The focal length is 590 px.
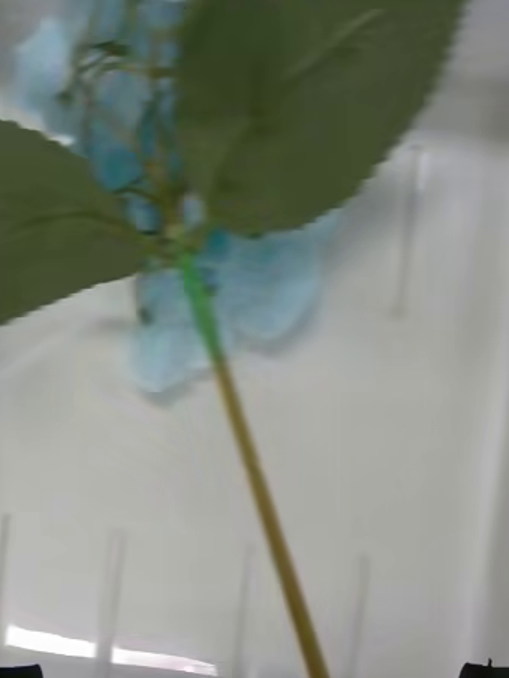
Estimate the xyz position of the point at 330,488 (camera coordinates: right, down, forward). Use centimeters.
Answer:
(3.3, 6.6, 25.2)

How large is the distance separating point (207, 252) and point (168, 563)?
0.137 m

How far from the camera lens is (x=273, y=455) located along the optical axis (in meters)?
0.252

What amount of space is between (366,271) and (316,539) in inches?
4.69

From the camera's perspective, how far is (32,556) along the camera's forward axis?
0.247m

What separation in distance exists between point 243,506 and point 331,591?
2.14 inches

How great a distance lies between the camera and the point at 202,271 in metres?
0.257

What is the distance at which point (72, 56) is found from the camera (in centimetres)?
25.6

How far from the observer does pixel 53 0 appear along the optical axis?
24.6cm

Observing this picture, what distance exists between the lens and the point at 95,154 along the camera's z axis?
257 mm

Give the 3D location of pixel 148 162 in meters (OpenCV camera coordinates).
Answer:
(-0.045, -0.074, 0.256)

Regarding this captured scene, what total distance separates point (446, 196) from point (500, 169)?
0.087ft

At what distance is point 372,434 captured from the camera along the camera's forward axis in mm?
253

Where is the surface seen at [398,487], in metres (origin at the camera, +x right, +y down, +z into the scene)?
(0.063, 0.065, 0.252)

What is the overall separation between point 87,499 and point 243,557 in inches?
2.85

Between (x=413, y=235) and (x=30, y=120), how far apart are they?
172 millimetres

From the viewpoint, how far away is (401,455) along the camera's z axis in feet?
0.828

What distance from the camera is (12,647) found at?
244mm
